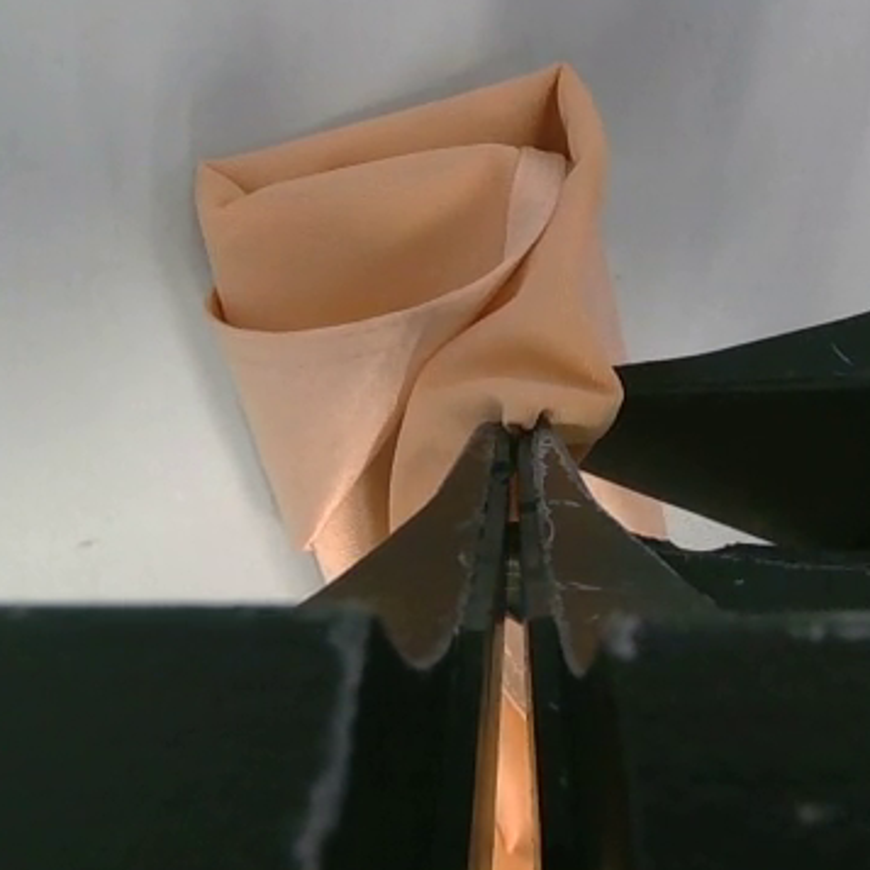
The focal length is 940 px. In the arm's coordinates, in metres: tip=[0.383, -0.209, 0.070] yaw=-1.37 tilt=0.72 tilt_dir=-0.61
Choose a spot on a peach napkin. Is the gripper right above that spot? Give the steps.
Peach napkin: at (413, 291)
Going straight down, the gripper lands at: (376, 328)
Gap right in the picture ~ -0.004 m
Gap up in the picture ~ 0.017 m
Picture right, in the arm's axes = (cos(yaw), sin(yaw)) = (cos(-1.37), sin(-1.37)) = (0.199, -0.980)
Picture up, in the arm's axes = (-sin(yaw), cos(yaw)) = (0.980, 0.199)
Move = gap right * picture right + gap up * picture up = -0.004 * (0.199, -0.980) + 0.017 * (0.980, 0.199) = (0.016, 0.007) m
Goal = tip + move = (0.383, -0.209) + (0.016, 0.007) = (0.399, -0.202) m
Distance to move = sqrt(0.016**2 + 0.007**2) = 0.017 m
Lined up (within 0.02 m)? 0.017 < 0.02, so yes
